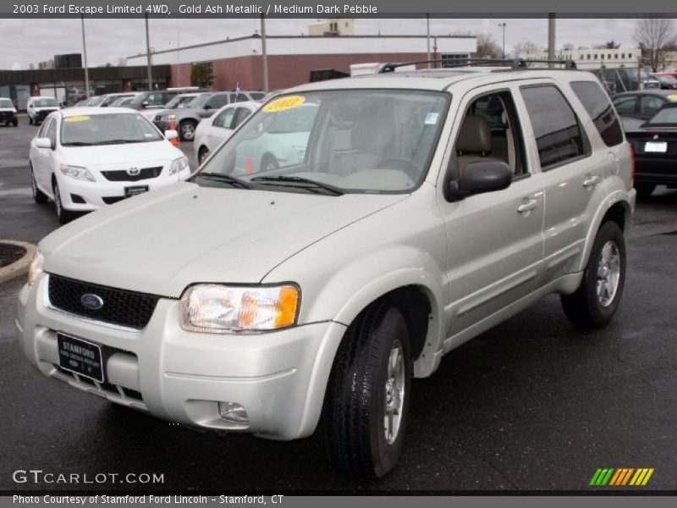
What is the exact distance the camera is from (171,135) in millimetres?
11750

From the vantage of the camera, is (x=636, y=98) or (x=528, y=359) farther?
(x=636, y=98)

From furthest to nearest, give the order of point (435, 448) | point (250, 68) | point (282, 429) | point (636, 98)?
point (250, 68), point (636, 98), point (435, 448), point (282, 429)

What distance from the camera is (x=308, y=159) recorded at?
15.6ft

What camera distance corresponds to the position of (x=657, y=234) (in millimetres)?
9445

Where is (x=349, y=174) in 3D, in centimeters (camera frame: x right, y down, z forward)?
(6, -43, 426)

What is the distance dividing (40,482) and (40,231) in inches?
291

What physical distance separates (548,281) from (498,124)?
1.05 meters

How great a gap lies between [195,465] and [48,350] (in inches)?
34.9

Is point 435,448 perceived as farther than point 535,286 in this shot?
No

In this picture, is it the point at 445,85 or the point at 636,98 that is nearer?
the point at 445,85

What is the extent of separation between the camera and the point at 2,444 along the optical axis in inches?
160

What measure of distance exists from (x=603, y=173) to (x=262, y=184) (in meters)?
2.62

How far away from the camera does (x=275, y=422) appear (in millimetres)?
3160

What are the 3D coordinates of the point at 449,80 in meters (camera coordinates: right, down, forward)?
(0.64, -0.99, 4.53)

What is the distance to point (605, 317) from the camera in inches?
228

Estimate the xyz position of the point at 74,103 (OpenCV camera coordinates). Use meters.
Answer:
(-20.78, -11.80, 62.16)

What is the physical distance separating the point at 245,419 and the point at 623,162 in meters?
3.95

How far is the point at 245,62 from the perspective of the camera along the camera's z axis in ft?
224

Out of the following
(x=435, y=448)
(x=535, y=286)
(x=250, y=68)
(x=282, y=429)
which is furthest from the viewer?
(x=250, y=68)

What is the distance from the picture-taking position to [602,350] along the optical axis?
537 centimetres

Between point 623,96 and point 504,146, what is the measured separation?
40.4 ft

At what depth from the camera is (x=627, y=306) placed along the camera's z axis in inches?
251
